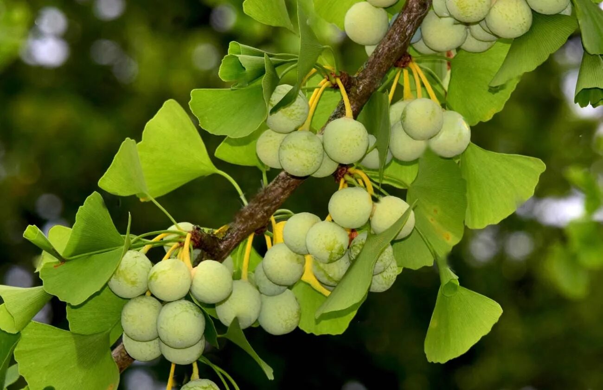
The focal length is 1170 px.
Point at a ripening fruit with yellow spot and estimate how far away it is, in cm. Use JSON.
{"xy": [287, 112], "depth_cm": 60.0}
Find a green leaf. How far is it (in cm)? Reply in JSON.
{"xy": [361, 271], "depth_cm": 57.9}
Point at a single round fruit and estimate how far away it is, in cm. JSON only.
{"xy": [240, 305], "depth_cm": 62.3}
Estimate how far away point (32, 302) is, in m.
0.60
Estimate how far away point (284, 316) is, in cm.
63.8
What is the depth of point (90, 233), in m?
0.59
